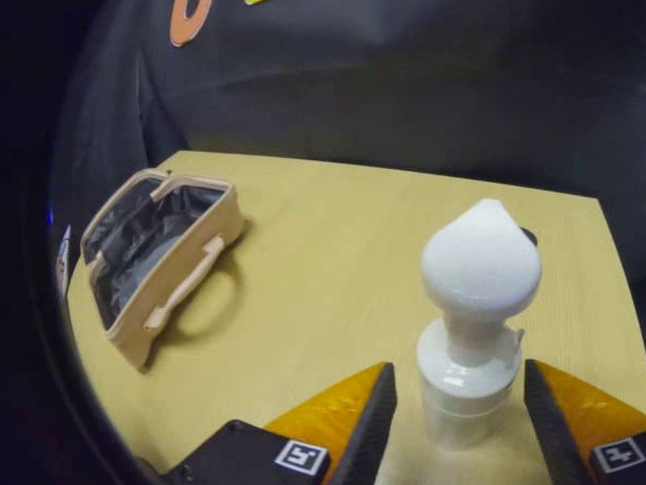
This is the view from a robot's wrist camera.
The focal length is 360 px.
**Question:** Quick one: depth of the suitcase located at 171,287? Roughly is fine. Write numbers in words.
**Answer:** Thirty-eight centimetres

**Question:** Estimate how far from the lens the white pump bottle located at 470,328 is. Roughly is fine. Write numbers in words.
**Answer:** Eleven centimetres

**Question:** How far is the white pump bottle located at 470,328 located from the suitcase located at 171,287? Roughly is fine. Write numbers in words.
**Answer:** Thirty-six centimetres

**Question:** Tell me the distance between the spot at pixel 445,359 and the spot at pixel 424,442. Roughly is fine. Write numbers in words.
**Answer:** Fifteen centimetres

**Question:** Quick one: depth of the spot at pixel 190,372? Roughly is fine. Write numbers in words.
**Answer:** Thirty-four centimetres

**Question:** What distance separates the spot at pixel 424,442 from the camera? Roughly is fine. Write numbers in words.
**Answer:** Twenty-three centimetres

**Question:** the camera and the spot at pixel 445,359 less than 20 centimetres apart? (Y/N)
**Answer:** Y

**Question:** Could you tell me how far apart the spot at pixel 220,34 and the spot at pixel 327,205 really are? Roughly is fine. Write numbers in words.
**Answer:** Forty-eight centimetres

